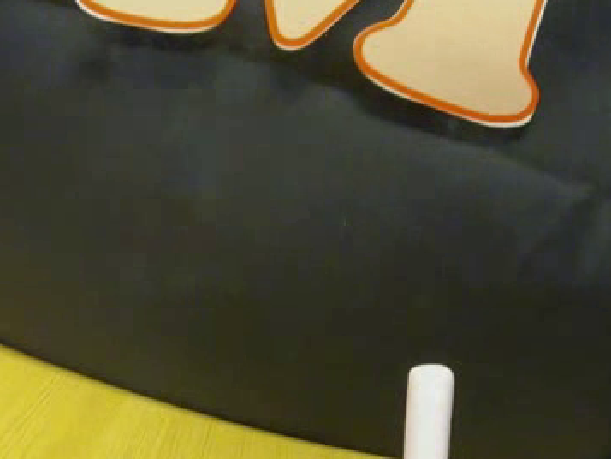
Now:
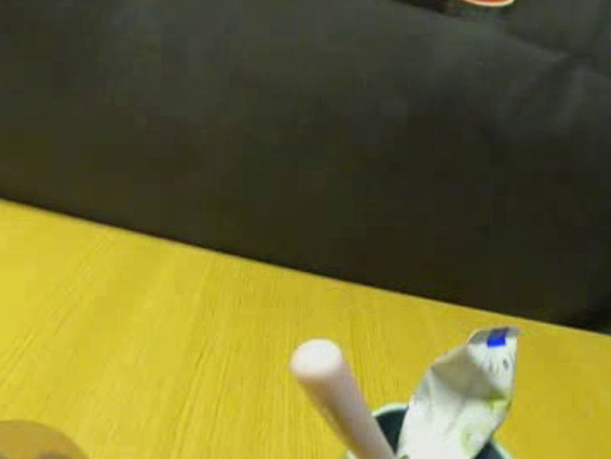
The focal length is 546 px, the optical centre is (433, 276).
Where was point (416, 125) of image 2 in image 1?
[407, 273]
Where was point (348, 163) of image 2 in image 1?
[325, 315]
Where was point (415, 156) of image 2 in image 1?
[405, 308]
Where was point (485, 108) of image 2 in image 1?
[491, 251]
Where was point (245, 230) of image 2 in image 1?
[207, 382]
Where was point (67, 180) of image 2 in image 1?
[9, 311]
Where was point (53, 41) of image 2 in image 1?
out of view
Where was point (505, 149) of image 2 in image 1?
[514, 298]
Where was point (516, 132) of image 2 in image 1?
[527, 278]
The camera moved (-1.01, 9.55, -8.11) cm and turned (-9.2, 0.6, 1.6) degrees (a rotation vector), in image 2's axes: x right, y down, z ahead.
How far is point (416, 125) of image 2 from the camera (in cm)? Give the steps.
In image 1: (407, 273)
Lens distortion: too large to triangulate
Depth ≈ 52.6 cm
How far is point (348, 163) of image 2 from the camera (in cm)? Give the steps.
In image 1: (325, 315)
Lens distortion: too large to triangulate
Depth ≈ 53.3 cm
